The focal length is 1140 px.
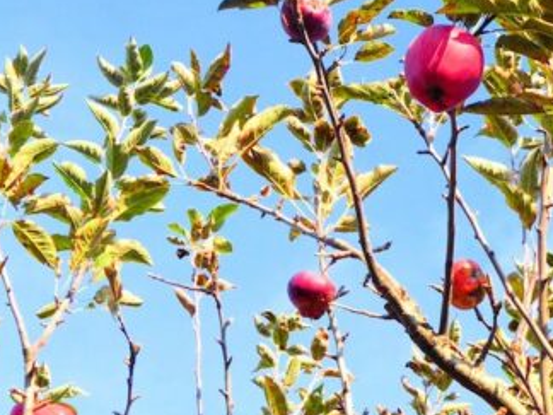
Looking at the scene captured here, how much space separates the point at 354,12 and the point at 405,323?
32.5 inches

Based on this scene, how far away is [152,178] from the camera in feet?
11.7

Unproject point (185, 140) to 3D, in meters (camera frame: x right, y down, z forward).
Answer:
(-0.28, -0.21, 3.55)

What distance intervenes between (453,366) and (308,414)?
2.08 metres

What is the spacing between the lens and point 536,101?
106 inches

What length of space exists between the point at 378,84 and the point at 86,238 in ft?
3.52

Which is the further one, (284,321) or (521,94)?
(284,321)

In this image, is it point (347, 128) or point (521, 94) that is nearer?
point (521, 94)

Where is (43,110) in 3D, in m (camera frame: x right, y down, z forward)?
(-0.78, -0.33, 3.95)

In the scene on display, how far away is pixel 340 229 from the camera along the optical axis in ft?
13.3

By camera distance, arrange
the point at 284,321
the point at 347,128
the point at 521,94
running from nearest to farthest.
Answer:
1. the point at 521,94
2. the point at 347,128
3. the point at 284,321

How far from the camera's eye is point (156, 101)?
12.6 ft

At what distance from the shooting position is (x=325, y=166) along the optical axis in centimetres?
389

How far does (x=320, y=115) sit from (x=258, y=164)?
1.14ft

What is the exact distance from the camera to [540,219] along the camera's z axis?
3303 millimetres

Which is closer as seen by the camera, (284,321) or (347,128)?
(347,128)

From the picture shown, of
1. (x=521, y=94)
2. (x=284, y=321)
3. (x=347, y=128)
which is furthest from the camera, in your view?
(x=284, y=321)

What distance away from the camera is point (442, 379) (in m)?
4.46

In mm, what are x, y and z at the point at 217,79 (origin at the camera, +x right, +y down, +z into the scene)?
(-180, -395, 3539)

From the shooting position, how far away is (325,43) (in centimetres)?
283

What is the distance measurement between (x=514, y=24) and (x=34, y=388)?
1688 millimetres

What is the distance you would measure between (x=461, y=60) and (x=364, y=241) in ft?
1.65

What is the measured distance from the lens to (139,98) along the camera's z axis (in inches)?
153
